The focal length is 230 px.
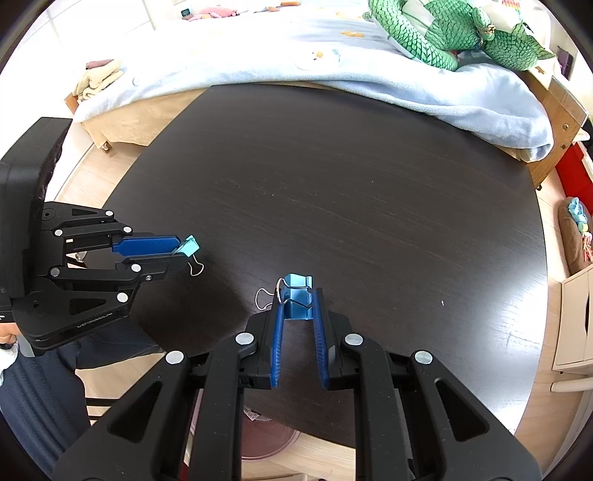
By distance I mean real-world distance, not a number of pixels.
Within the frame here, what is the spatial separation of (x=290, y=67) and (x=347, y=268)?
12.99 inches

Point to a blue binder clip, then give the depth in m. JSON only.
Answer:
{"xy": [297, 296], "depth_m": 0.121}

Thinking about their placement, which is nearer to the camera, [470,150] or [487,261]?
[487,261]

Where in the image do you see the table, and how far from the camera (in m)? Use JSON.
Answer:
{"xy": [333, 191], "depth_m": 0.208}

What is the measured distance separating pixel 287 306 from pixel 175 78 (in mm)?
561

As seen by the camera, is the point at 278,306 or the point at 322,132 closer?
the point at 278,306

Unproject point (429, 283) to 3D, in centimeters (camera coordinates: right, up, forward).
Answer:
(10.8, -3.5, 16.0)

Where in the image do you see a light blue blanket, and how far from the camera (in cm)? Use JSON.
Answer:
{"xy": [333, 55], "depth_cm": 27.5}

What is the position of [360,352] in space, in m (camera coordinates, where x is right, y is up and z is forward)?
(0.023, -0.040, 0.071)

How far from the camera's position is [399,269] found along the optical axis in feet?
0.555

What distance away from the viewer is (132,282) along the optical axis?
0.386 feet

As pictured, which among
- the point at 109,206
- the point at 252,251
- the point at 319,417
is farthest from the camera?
the point at 109,206

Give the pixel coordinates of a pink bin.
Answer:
(267, 441)

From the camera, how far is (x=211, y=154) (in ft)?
0.834

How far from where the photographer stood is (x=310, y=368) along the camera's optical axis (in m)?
0.145

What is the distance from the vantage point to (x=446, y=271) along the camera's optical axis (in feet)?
0.530

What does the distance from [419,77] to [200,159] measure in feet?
1.075

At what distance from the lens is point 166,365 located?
0.197 feet

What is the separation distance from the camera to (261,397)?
0.452 feet

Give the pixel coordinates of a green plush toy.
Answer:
[444, 33]

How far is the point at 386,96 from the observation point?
10.35 inches

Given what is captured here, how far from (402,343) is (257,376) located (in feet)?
0.408
